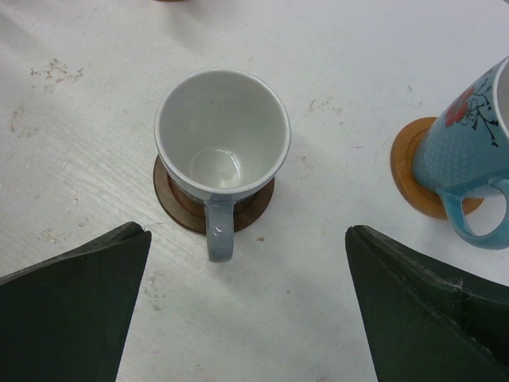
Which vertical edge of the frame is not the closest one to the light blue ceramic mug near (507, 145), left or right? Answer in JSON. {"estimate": "left"}
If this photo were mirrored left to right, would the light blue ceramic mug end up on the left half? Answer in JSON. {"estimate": "yes"}
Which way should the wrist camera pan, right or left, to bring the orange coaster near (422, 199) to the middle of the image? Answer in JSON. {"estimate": "right"}
